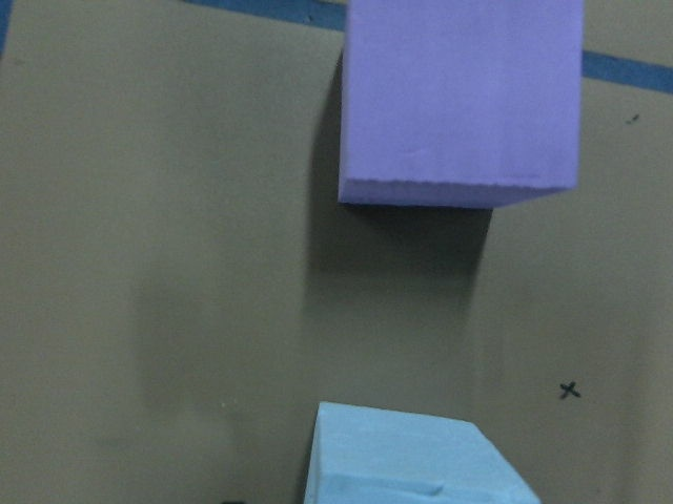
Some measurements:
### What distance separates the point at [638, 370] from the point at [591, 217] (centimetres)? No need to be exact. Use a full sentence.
The 3D distance between the point at [638, 370] and the point at [591, 217] comes to 6 centimetres.

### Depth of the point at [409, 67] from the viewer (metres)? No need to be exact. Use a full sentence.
Looking through the camera, the point at [409, 67] is about 0.13 metres away.

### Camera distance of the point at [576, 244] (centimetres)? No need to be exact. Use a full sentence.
Along the camera's viewing axis, the point at [576, 244] is 19 centimetres out.

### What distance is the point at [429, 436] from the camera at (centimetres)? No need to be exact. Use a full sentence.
Seen from the camera, the point at [429, 436] lies at a depth of 16 centimetres.

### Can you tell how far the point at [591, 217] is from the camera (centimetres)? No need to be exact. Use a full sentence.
In this image, the depth of the point at [591, 217] is roughly 19 centimetres.

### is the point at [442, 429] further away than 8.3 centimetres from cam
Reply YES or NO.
YES

